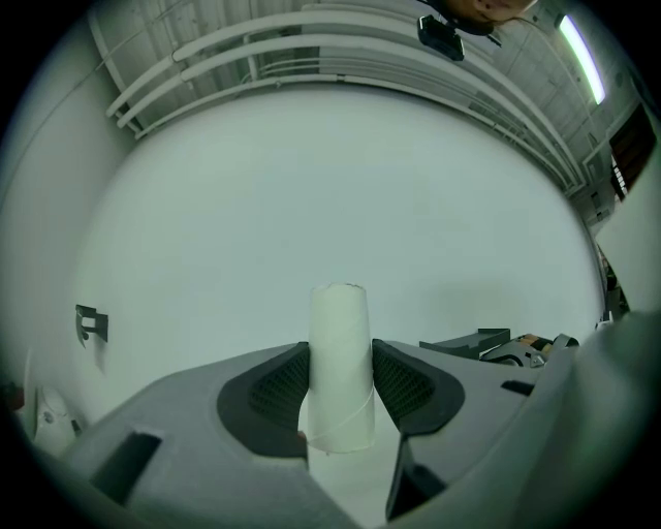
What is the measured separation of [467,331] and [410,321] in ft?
0.49

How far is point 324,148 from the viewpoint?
0.42 meters

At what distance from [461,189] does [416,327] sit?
445mm

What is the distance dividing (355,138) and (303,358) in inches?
23.98

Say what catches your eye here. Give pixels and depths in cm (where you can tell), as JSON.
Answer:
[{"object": "small dark bracket", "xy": [92, 324]}, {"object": "bare white cardboard tube", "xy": [340, 332], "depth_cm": 10.3}, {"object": "plain white wall", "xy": [311, 185], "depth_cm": 36.1}]

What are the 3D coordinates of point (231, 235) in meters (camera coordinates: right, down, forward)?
(-0.229, -0.066, 0.315)

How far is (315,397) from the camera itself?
0.10 meters

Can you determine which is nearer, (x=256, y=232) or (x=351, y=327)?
(x=351, y=327)

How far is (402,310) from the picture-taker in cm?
27.7

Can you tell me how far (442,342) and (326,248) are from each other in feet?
1.00

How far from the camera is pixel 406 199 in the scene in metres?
0.35

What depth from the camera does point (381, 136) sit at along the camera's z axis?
18.07 inches

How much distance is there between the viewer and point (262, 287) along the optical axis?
0.926ft

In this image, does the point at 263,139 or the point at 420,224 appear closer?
the point at 420,224

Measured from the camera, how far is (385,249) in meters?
0.31

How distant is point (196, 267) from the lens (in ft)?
0.95

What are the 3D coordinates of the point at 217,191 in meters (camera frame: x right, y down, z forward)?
(-0.327, -0.205, 0.359)
